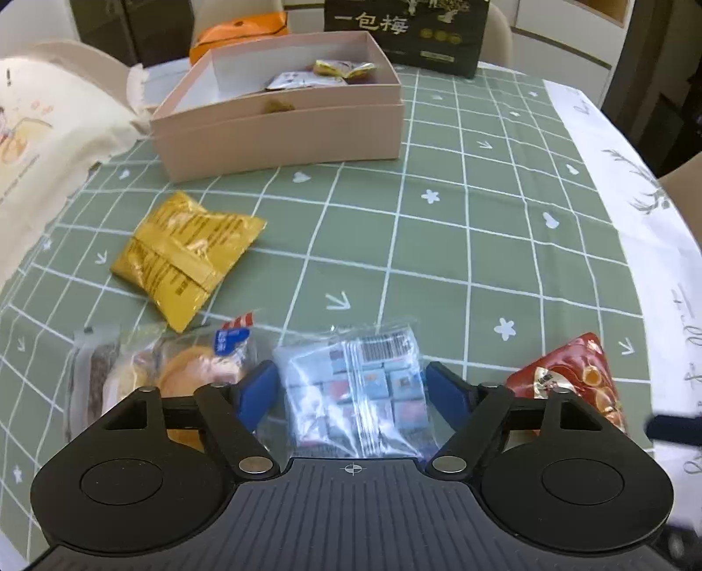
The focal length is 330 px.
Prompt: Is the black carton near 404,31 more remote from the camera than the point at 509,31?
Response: No

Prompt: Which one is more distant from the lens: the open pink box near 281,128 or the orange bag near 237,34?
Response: The orange bag

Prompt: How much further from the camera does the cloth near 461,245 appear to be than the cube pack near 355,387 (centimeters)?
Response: 6.8 cm

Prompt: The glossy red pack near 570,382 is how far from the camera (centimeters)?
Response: 13.9 cm

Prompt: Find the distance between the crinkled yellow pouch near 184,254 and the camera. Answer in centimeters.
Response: 17.5 cm

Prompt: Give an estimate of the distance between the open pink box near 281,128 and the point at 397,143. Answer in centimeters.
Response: 9.1 cm

